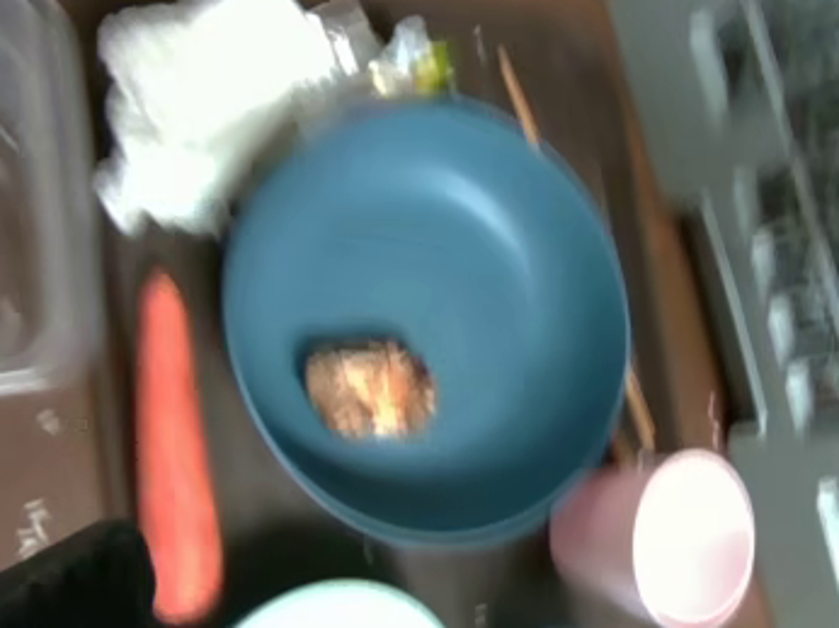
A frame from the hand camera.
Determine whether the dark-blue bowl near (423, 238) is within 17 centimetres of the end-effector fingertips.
No
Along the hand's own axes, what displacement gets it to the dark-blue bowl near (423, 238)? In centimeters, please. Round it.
5 centimetres to the left / 8 centimetres down / 30 centimetres forward
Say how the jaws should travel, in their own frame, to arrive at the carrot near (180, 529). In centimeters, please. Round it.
13 centimetres to the left / 14 centimetres down / 16 centimetres forward
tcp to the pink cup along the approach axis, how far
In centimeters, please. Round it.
20 centimetres
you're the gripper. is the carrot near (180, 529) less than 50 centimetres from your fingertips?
Yes
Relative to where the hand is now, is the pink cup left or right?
Right
